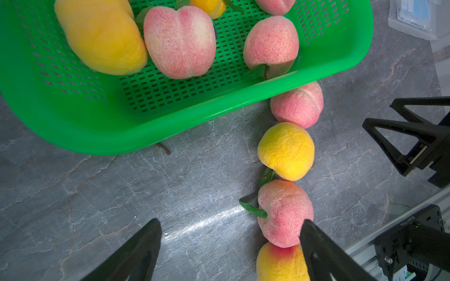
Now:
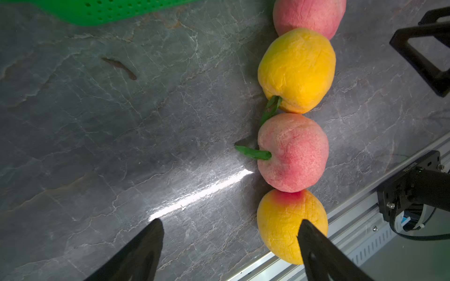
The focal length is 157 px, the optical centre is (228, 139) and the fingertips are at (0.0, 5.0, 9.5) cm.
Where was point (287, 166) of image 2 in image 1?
[278, 228]
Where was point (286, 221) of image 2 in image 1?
[278, 273]
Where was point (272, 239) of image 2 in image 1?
out of view
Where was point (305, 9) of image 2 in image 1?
[291, 111]
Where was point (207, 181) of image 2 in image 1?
[216, 230]
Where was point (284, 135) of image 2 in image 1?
[275, 203]
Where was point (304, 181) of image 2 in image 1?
[292, 241]
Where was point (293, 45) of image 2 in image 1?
[281, 139]
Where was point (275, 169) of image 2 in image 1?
[269, 227]
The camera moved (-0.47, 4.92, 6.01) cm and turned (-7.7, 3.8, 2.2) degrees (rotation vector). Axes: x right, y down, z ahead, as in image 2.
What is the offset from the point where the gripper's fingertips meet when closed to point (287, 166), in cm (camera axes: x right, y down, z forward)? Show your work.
In image 1: (278, 228)
Lens distortion: small, but non-square pixels can throw off triangulation
Estimated depth ≈ 15.0 cm
Right of the camera ≈ 5.7 cm
Down from the camera ≈ 2.4 cm
Offset = (right, down, depth) - fingertips = (5.7, 2.4, 15.0) - (0.0, 5.0, 9.5) = (5.7, -2.6, 5.5) cm
Between the fingers? no
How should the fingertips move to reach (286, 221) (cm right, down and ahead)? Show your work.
In image 1: (278, 273)
Lens distortion: small
Without the rotation = (278, 273) rotated by (7.7, -3.8, -2.2) degrees = (267, 237)
Shift in x = 267 - 286 = -19 px
Pixels from centre = 267 - 228 = 39 px
Depth = (focal length * move right - pixels from centre * move ahead) / shift = (157 * (-0.47) - 39 * 6.01) / (-19) = (-73.79 - 234.39) / (-19) = -308.18 / (-19) = 16.2 cm
Right of the camera ≈ 6.0 cm
Down from the camera ≈ 7.9 cm
Offset = (right, down, depth) - fingertips = (6.0, 7.9, 16.2) - (0.0, 5.0, 9.5) = (6.0, 2.9, 6.7) cm
Between the fingers? no
